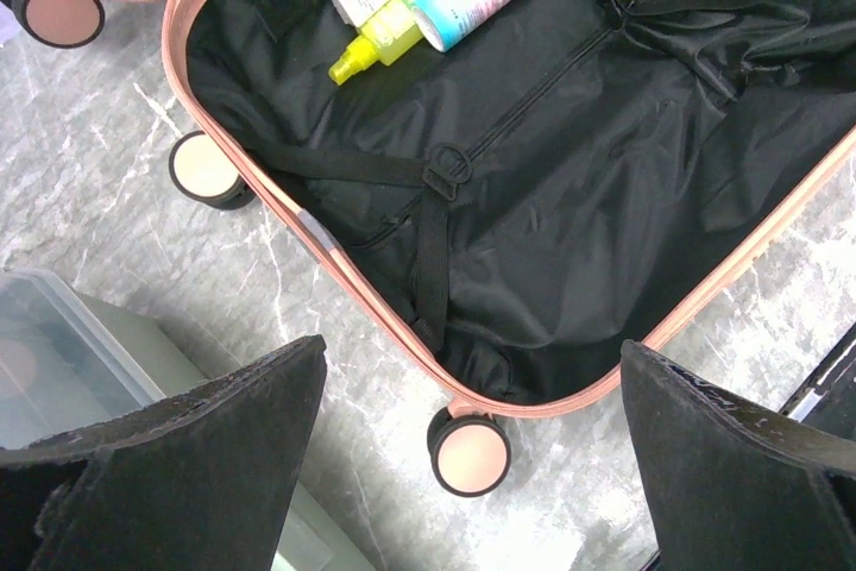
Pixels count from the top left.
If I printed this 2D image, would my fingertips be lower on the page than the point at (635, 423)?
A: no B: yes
A
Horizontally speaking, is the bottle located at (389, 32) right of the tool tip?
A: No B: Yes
A
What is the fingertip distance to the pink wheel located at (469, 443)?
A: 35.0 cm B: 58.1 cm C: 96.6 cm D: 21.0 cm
D
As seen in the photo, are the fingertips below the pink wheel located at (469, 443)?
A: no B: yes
A
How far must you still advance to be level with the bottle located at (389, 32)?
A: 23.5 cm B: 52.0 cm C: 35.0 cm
C
